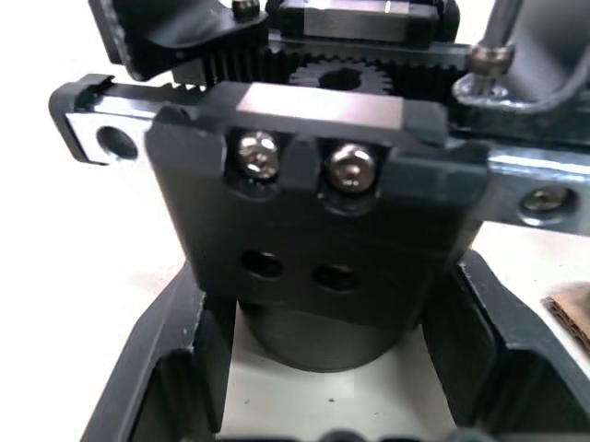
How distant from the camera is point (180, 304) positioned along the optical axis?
0.064 m

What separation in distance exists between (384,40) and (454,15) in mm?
15

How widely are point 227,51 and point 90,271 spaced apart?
0.079 meters

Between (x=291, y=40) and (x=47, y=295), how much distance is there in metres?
0.095

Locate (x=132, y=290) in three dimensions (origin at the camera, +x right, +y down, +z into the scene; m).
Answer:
(-0.046, 0.020, 0.101)

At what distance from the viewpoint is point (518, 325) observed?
5.8cm

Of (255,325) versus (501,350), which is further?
(255,325)

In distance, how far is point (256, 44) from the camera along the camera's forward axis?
0.211 ft

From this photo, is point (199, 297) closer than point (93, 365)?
Yes

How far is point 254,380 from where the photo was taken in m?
0.085

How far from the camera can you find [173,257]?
108mm

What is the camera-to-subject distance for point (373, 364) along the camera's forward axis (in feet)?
0.289

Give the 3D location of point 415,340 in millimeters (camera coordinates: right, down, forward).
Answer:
(30, 30, 91)

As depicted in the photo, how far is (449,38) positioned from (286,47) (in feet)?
0.101

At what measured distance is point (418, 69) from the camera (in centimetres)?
6.1

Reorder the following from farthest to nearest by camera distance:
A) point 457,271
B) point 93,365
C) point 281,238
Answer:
1. point 93,365
2. point 457,271
3. point 281,238

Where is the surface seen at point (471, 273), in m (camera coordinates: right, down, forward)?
(0.032, 0.010, 0.066)

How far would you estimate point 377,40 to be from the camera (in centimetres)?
6.4

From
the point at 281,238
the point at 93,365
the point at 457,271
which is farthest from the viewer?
the point at 93,365

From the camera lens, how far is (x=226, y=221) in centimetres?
4.8

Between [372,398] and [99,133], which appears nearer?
[99,133]

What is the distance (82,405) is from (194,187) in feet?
0.222

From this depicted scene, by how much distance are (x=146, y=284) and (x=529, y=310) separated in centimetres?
9.2
